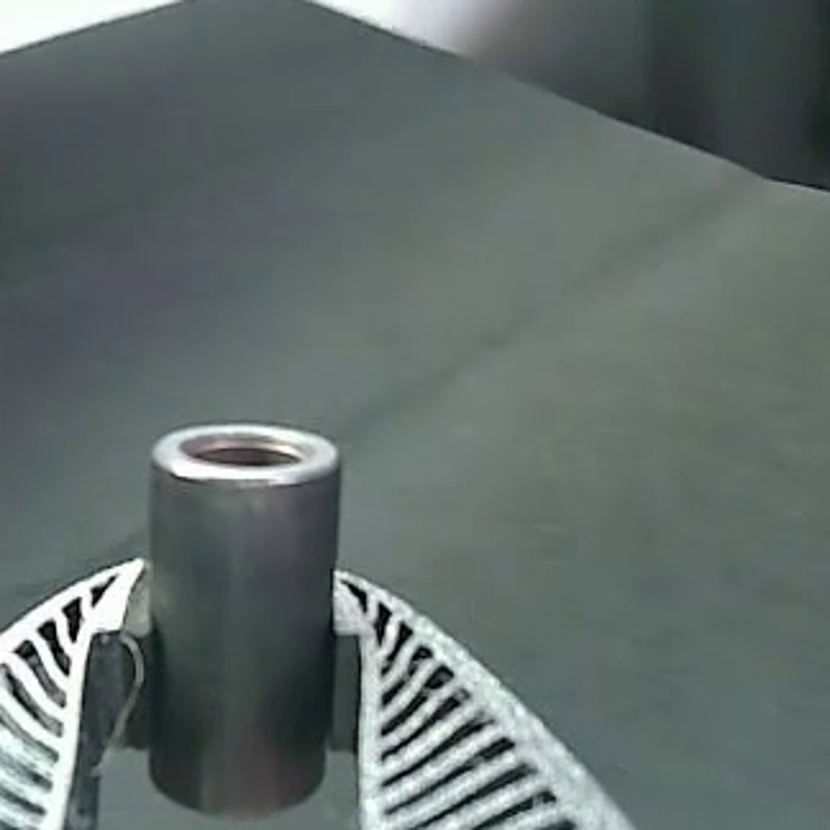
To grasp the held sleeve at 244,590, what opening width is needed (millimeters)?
Maybe 19mm.
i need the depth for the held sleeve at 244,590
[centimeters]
About 11.8cm from the camera.
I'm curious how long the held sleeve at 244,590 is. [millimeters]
close to 43mm
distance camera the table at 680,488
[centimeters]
The depth is 31.7cm.
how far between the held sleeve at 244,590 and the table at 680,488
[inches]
Straight line: 9.0in.
